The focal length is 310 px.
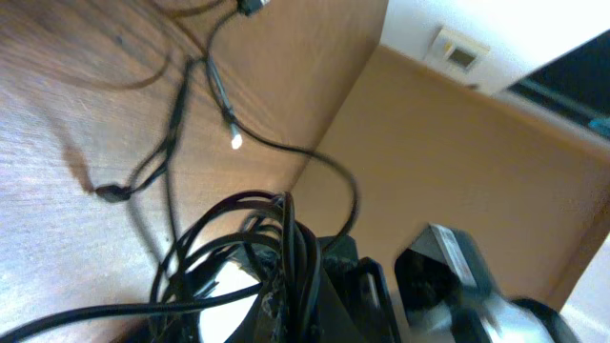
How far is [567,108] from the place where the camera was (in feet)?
2.698

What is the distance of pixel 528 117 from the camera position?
0.867 metres

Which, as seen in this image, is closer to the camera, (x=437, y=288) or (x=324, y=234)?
(x=437, y=288)

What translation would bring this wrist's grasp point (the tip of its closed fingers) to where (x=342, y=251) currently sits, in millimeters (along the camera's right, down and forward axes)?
(26, 20, 116)

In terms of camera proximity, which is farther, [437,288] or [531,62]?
[531,62]

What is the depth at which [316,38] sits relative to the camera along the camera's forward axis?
0.421 m

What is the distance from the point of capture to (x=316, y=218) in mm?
940

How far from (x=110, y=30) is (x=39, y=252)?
14.1 cm

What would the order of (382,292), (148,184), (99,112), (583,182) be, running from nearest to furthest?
(99,112)
(382,292)
(148,184)
(583,182)

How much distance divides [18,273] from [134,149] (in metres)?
0.097

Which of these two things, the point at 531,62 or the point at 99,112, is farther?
the point at 531,62

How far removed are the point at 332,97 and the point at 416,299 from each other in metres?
0.620

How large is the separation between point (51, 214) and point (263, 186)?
42.7 centimetres

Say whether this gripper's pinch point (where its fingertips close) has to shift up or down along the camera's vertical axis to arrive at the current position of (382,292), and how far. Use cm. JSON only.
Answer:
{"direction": "down", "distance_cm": 4.4}

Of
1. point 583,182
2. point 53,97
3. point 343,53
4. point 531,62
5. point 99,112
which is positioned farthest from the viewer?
point 583,182

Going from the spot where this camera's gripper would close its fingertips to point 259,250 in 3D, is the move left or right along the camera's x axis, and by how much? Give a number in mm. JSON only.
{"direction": "left", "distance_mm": 30}

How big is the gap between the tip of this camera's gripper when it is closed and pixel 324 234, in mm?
850

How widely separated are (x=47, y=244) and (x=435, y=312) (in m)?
0.229

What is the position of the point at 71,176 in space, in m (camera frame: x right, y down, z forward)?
(-0.135, 0.003, 0.177)

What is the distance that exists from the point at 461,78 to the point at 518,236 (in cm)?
46.8

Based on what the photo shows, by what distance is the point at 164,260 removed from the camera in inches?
14.21

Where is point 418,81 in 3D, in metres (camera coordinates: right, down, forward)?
(0.340, -0.271, 0.922)

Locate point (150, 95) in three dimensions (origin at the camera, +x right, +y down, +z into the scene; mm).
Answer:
(-100, -49, 199)

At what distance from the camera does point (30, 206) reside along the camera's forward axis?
16.4cm

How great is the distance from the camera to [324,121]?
824 millimetres

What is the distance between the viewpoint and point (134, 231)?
269mm

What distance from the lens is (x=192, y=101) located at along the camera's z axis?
0.243 metres
